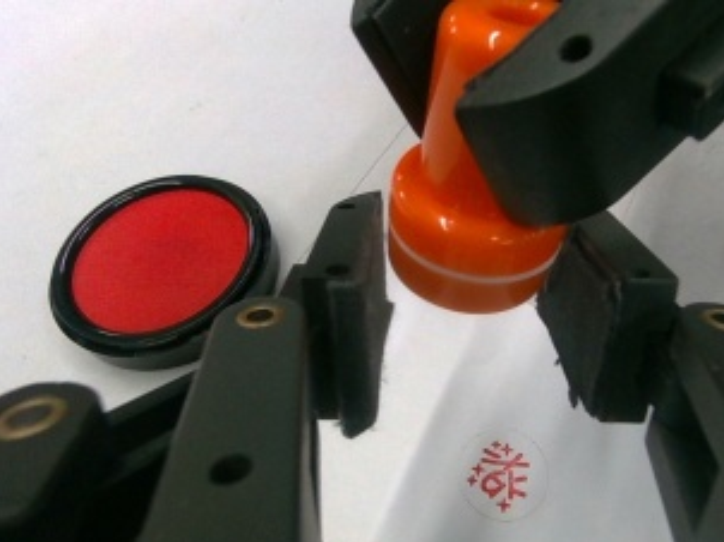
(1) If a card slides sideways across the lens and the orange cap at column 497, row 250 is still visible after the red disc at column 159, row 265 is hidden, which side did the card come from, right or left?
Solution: left
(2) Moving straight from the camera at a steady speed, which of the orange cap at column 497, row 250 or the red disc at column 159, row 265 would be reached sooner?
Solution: the orange cap
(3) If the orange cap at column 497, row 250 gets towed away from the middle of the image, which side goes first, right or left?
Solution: right
